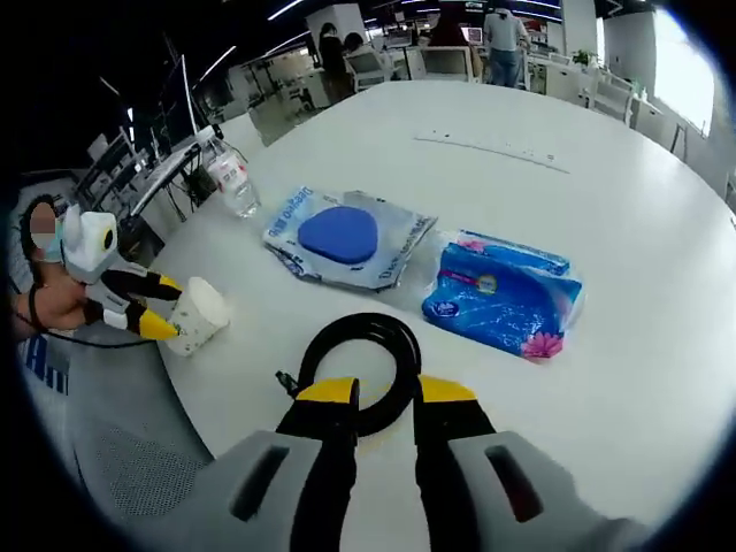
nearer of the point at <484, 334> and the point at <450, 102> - The point at <484, 334>.
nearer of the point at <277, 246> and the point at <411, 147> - The point at <277, 246>.
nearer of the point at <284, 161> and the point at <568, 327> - The point at <568, 327>.
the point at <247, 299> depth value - 263 mm.
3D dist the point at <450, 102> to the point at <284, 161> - 462 mm.
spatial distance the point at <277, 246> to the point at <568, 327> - 322 mm.
